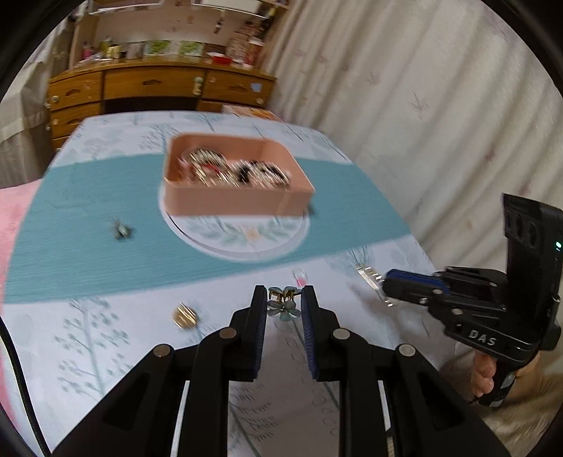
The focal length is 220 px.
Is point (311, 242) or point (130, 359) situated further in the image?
point (311, 242)

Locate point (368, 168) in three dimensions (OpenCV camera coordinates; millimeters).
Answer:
(239, -191, 533)

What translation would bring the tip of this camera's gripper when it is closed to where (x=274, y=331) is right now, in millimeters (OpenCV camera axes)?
(-5, 49, 51)

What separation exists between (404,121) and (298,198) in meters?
0.405

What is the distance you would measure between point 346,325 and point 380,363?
0.511 feet

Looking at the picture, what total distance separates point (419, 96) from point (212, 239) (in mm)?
557

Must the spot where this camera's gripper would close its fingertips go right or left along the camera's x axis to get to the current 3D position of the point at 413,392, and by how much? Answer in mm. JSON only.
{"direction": "right", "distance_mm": 41}

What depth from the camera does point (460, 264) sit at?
0.337m

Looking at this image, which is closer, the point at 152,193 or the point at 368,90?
the point at 152,193

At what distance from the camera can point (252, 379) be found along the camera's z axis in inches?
2.63

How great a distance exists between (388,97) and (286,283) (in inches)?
21.46

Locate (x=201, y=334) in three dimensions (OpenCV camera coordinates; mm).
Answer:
(-65, 79, 157)

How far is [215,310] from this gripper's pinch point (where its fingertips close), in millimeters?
78

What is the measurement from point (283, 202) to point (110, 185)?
234 mm

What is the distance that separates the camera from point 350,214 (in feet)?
1.152

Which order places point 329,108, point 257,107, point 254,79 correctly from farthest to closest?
1. point 257,107
2. point 254,79
3. point 329,108

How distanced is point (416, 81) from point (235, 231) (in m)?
0.552

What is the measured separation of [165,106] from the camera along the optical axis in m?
0.770

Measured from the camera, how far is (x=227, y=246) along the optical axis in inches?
8.80

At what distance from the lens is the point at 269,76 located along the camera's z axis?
2.736 feet

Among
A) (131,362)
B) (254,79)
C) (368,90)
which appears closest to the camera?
(131,362)

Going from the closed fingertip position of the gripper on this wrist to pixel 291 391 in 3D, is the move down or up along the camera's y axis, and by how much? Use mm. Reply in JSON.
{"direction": "down", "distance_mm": 94}

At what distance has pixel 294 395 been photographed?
14.8cm

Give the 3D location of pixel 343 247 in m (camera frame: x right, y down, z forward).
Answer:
(0.087, 0.013, 0.288)

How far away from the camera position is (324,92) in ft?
2.207

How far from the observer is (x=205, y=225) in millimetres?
231

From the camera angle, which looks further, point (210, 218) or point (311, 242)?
point (311, 242)
